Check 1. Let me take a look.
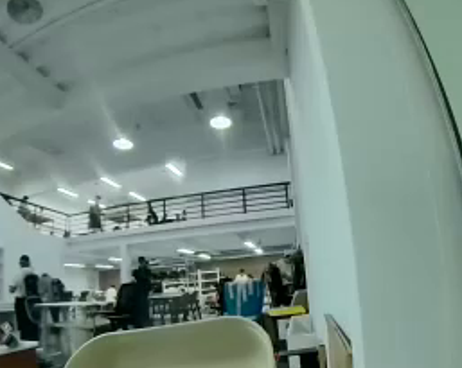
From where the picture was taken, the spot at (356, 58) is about 21.1 inches away.
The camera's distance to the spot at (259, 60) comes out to 81.1 inches.
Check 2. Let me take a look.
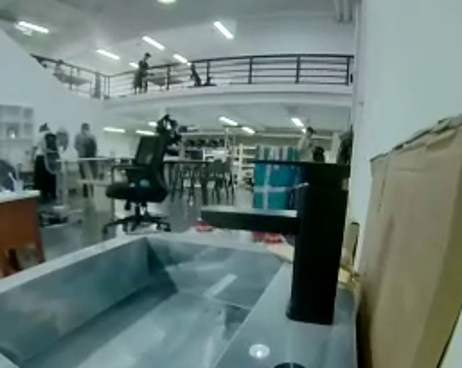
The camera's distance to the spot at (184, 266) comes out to 22.8 inches.
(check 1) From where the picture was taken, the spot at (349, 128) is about 19.0 inches away.
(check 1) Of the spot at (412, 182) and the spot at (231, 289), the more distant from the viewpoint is the spot at (231, 289).
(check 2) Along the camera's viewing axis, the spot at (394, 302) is 6.9 inches out.
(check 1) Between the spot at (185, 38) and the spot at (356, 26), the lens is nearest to the spot at (356, 26).
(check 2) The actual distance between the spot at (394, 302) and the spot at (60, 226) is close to 146.3 inches.
